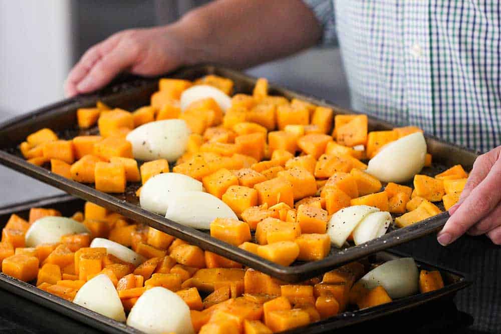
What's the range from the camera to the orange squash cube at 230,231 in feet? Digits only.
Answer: 4
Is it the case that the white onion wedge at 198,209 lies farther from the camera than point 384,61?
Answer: no
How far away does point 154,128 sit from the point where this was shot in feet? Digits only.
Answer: 4
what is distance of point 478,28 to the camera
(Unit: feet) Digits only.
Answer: 5
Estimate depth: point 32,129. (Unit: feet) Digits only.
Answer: 5
